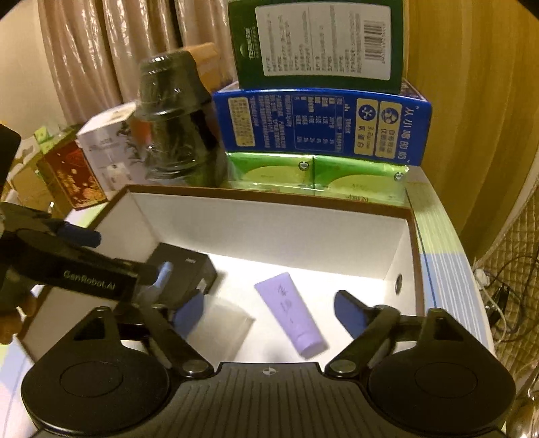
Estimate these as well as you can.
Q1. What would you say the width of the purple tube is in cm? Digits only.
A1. 3.3

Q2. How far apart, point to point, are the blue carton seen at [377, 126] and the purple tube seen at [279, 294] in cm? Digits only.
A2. 23.1

